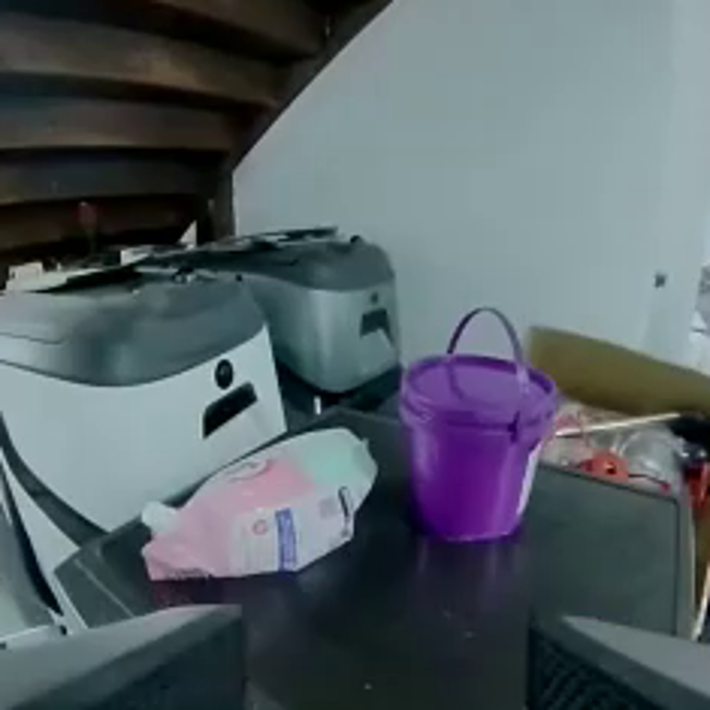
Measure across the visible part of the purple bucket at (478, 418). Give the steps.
Physical size ≈ 14.4 cm
Edges: (406, 424), (551, 424)
Apparent size = 551 - 406 = 145 px
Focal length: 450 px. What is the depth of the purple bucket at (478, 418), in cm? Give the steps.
Distance from the camera = focal length × physical size / apparent size = 450 × 14.4 / 145 = 44.7 cm
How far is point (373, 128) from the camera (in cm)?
145.1
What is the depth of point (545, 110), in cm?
119.7
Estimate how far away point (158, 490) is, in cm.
67.4
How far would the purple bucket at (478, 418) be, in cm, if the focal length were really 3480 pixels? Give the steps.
Distance from the camera = focal length × physical size / apparent size = 3480 × 14.4 / 145 = 345.6 cm
